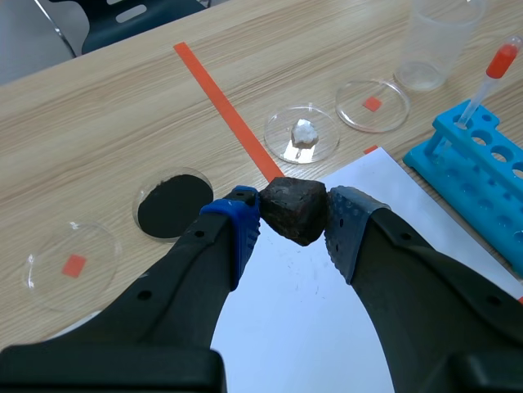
<question>gripper aperture needed for the dark brown rough mineral chunk seen at (292, 204)? Measure in centimetres. Answer in JSON.</question>
<answer>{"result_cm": 2.9}</answer>
<question>What's the distance from my viewpoint to the dark brown rough mineral chunk seen at (292, 204)? Measure in centimetres. Answer in JSON.</question>
<answer>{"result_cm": 13.0}</answer>
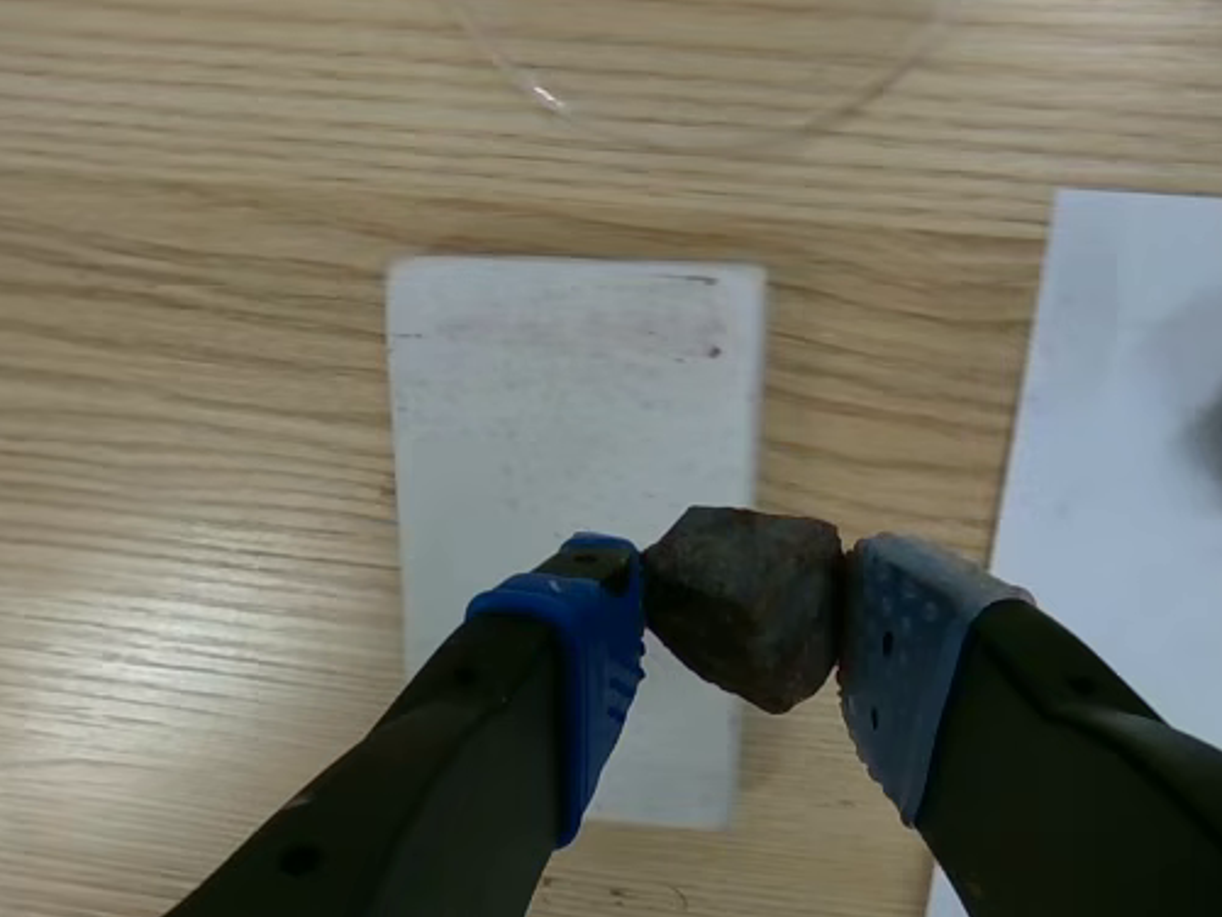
<question>What's the distance from my viewpoint to the dark brown rough mineral chunk seen at (737, 581)? Measure in centimetres. Answer in JSON.</question>
<answer>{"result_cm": 13.1}</answer>
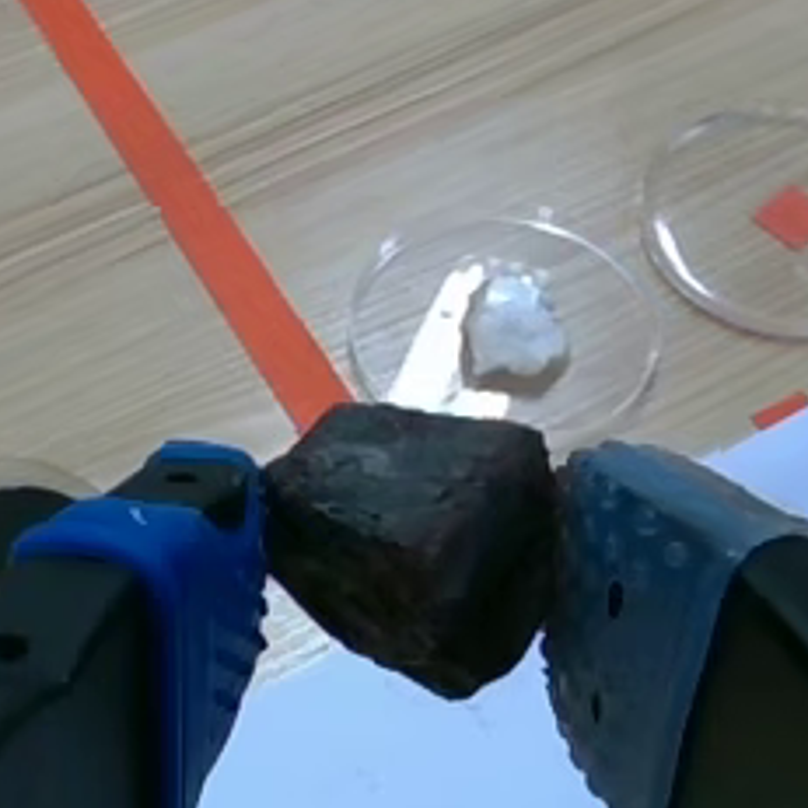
<question>What's the distance from my viewpoint to the dark brown rough mineral chunk seen at (407, 519)? Measure in centimetres. Answer in JSON.</question>
<answer>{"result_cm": 13.0}</answer>
